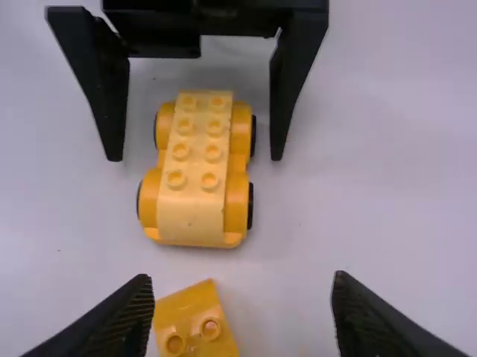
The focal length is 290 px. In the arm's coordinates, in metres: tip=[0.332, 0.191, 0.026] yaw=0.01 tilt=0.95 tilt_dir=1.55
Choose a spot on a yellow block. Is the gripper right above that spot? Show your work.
Yellow block: pixel (191, 322)
Going straight down, the gripper lands at: (237, 308)
Offset right in the picture ≈ -0.021 m
Offset up in the picture ≈ -0.008 m
Picture right, in the arm's axes = (cos(yaw), sin(yaw)) = (cos(0.01), sin(0.01)) = (1.000, 0.010)
Picture up, in the arm's axes = (-sin(yaw), cos(yaw)) = (-0.010, 1.000)
Move = offset right × picture right + offset up × picture up = -0.021 × (1.000, 0.010) + (-0.008) × (-0.010, 1.000) = (-0.021, -0.008) m
Target = tip + move = (0.332, 0.191) + (-0.021, -0.008) = (0.311, 0.183) m
Length of the move = √((-0.021)² + (-0.008)²) = 0.022 m
Lined up (within 0.02 m)? 0.022 ≥ 0.02, so no
